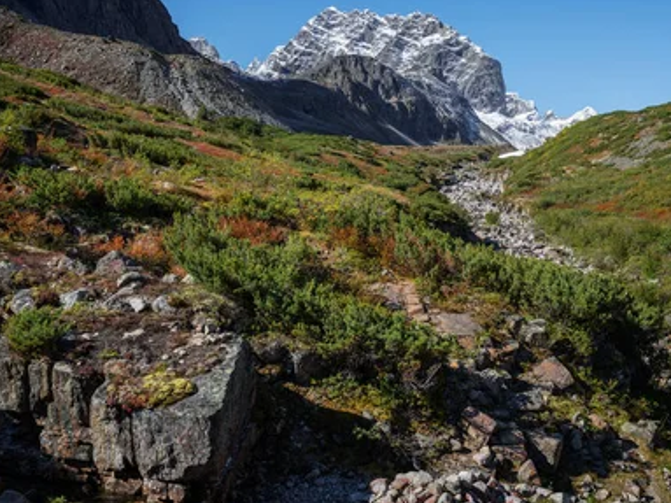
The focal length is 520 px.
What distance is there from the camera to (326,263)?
12.5m

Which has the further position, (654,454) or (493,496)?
(654,454)

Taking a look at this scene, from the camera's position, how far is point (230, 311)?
27.8 ft

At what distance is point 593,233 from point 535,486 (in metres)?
21.7

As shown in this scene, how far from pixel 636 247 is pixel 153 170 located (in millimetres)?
21077

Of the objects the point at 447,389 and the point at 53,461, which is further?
the point at 447,389

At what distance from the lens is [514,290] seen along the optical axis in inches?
442

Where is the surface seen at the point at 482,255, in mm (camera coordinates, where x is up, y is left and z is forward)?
(-84, -3542, 12174)

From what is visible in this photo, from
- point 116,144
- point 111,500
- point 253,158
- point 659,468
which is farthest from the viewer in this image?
point 253,158

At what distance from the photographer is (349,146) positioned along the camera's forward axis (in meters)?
59.0

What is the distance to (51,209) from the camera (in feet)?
40.5

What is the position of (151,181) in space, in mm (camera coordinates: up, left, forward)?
(2237, 5835, 17317)

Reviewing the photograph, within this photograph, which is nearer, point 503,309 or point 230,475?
point 230,475

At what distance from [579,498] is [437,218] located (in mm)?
16228

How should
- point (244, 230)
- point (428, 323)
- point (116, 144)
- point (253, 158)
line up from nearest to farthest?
point (428, 323) → point (244, 230) → point (116, 144) → point (253, 158)

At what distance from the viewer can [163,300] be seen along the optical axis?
805cm

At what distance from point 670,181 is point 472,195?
15023mm

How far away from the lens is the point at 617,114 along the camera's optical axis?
61.5 metres

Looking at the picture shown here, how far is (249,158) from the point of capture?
27.6 metres

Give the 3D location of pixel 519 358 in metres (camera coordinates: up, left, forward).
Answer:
(-2.00, -3.45, 9.40)

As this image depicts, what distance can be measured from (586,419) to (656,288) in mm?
12466

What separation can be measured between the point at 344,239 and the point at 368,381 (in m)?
5.96

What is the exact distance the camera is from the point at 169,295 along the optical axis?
27.1 ft
